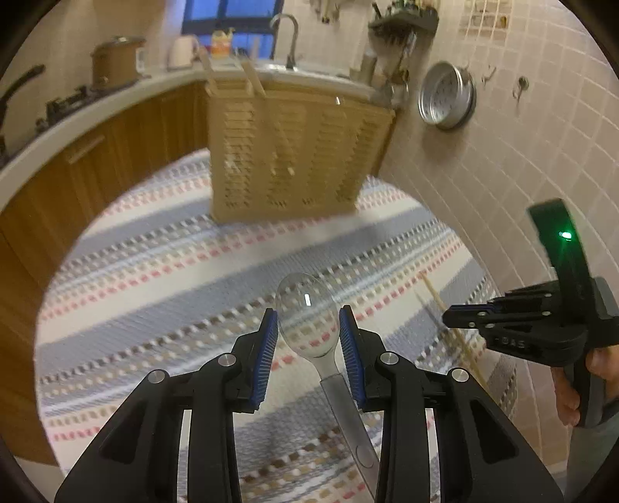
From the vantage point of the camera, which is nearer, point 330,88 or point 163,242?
point 163,242

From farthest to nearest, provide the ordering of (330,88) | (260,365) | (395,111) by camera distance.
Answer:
1. (395,111)
2. (330,88)
3. (260,365)

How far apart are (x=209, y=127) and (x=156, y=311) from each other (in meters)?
0.167

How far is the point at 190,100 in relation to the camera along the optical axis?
83.8 centimetres

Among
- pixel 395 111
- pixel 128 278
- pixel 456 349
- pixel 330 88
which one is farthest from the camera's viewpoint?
pixel 395 111

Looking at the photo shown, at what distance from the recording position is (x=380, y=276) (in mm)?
252

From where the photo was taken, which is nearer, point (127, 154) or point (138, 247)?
point (138, 247)

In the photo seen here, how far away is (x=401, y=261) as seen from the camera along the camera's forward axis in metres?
0.275

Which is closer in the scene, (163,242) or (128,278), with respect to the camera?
(128,278)

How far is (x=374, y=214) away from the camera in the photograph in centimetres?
32.5

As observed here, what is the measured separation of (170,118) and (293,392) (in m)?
1.036

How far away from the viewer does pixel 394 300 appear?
0.236 metres

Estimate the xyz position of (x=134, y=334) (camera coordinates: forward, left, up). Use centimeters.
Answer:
(15.6, 15.0, -6.6)

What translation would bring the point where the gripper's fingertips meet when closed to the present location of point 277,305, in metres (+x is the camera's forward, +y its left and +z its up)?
(0.072, 0.028, -0.007)

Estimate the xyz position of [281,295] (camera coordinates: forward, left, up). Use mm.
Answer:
(212, 26, -34)

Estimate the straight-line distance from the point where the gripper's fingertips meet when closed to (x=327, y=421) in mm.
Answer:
92

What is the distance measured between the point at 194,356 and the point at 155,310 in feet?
0.187

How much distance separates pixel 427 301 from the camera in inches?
9.58

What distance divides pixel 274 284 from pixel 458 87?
30.38 inches

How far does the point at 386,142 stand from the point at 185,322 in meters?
1.271

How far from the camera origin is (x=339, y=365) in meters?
0.183

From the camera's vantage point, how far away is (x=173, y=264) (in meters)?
0.208

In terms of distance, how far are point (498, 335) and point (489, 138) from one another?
0.656 m

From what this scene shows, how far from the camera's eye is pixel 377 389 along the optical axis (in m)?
0.067

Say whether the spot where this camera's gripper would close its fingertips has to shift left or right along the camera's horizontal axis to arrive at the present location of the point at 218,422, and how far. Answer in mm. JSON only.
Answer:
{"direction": "left", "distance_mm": 24}

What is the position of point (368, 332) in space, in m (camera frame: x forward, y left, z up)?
(0.098, -0.025, -0.033)

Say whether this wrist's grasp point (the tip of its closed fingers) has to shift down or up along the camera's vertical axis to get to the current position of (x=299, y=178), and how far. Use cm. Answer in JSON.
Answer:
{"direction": "up", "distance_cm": 11.6}
